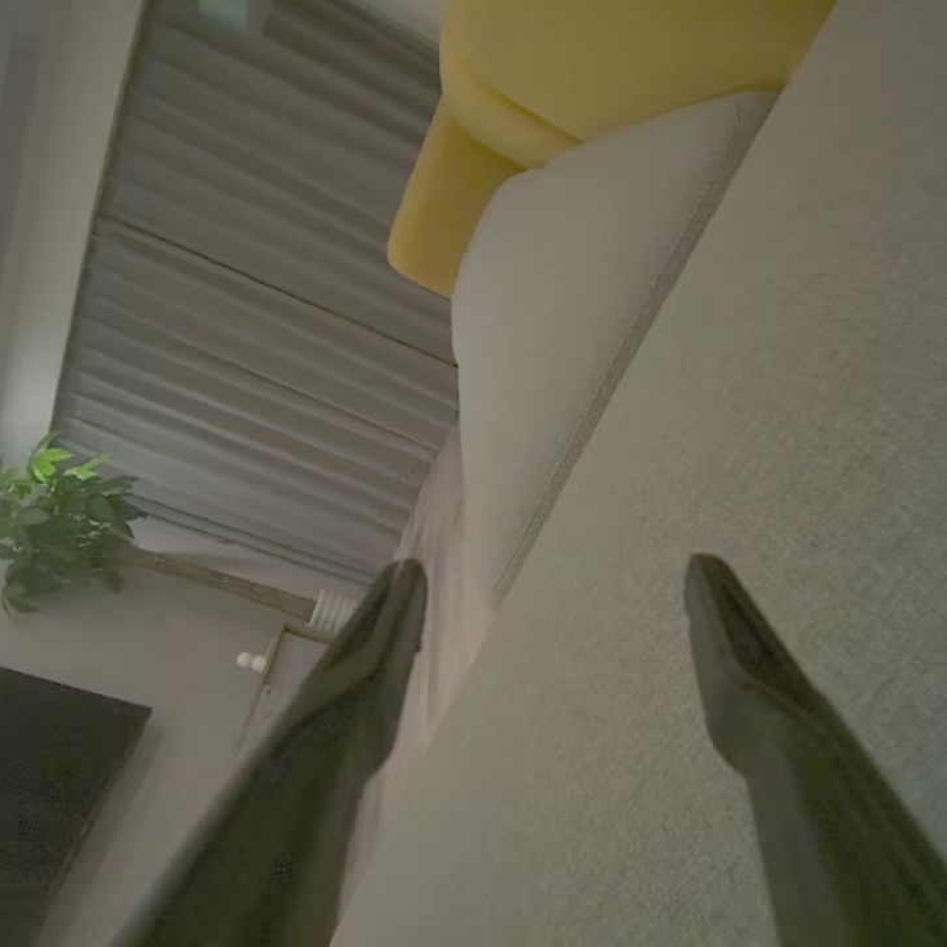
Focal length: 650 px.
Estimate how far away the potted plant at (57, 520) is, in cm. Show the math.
Real size ≈ 77.8 cm
Edges: (26, 612), (78, 459)
Apparent size = sqrt((78 - 26)^2 + (612 - 459)^2) = 162 px
Distance from the camera = focal length * real size / apparent size = 650 * 77.8 / 162 = 312.2 cm
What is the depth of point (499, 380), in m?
0.87
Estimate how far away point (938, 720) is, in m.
0.14
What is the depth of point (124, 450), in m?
3.75
